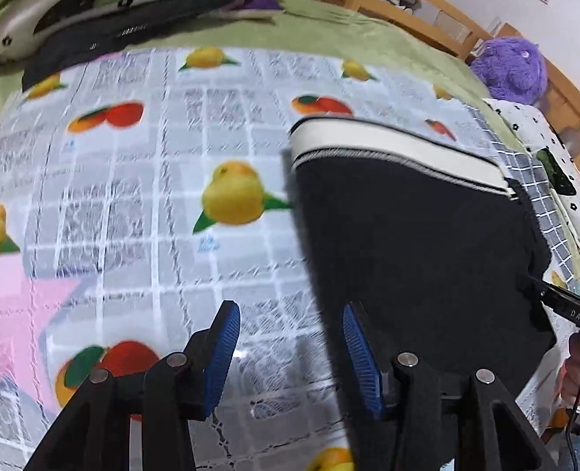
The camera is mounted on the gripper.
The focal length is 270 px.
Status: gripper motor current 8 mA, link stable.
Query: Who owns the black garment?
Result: The photo can't tell me who owns it.
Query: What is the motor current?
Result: 8 mA
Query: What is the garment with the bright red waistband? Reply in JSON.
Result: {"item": "black garment", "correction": "its waistband is white, not red"}
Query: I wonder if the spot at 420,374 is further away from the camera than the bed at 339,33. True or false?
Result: False.
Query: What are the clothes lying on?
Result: A fruit-printed sheet
